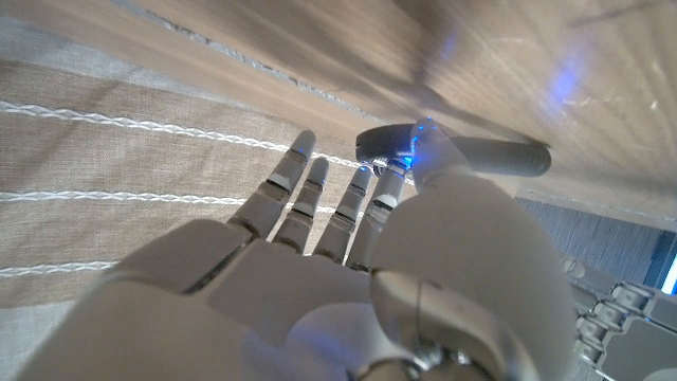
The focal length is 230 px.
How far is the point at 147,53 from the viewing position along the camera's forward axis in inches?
10.09

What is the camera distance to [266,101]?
0.33 meters

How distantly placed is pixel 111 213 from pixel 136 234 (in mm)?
45

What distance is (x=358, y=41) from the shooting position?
11.3cm

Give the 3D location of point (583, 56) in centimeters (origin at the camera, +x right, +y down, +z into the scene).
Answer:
(8.3, -4.5, 8.1)

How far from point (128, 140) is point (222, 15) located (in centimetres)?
34.5

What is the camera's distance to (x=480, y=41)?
88mm

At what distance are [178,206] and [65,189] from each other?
135 millimetres

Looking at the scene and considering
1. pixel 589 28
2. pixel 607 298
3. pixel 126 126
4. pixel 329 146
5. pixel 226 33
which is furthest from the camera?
pixel 329 146

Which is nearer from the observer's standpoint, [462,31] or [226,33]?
[462,31]

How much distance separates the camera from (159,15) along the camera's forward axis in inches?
5.95

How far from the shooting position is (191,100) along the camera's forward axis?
38.1cm

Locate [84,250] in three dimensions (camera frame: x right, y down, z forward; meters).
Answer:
(-0.396, 0.073, 0.360)

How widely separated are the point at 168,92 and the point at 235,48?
0.28m

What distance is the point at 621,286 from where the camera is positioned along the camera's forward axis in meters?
0.22

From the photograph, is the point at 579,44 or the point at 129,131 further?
the point at 129,131

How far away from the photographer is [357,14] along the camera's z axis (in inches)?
3.70
